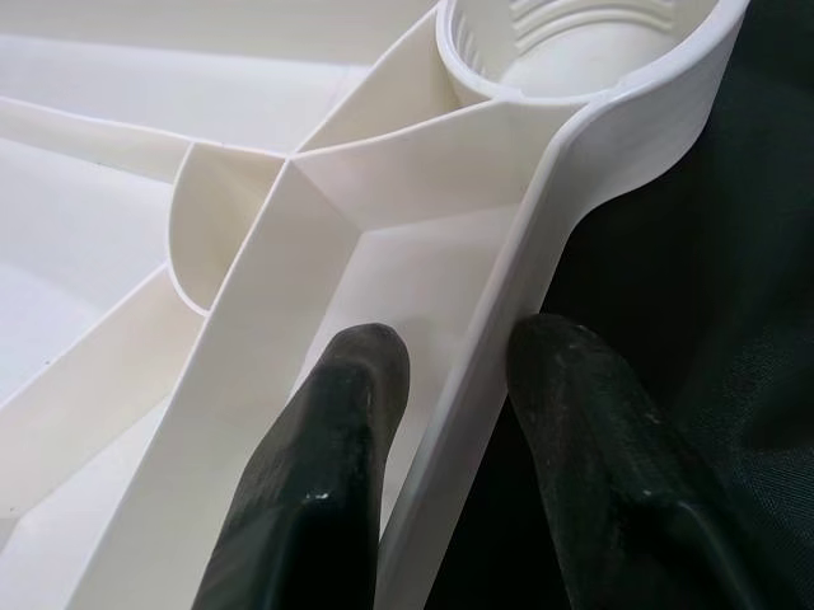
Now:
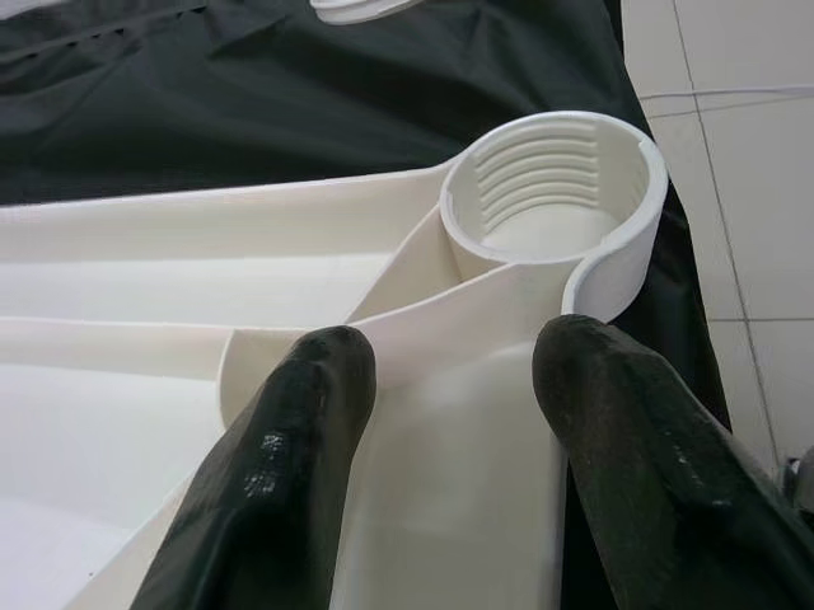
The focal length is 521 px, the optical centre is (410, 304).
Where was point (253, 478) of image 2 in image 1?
on the gripper
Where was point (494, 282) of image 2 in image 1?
moved
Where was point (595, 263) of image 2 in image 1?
moved
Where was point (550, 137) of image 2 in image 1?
out of view
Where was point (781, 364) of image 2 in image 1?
out of view
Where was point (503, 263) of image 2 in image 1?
moved
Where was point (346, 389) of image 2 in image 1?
on the gripper
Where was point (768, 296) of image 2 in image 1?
out of view
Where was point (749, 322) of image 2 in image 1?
out of view
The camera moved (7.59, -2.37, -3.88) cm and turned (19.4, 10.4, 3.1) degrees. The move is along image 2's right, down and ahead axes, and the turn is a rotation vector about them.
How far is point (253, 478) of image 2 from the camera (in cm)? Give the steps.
Same point in image 1: it moves with the camera, so can't triangulate
Depth by eye ≈ 5.8 cm
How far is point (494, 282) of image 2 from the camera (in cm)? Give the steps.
Same point in image 1: it moved, so can't triangulate
Depth by eye ≈ 11.5 cm
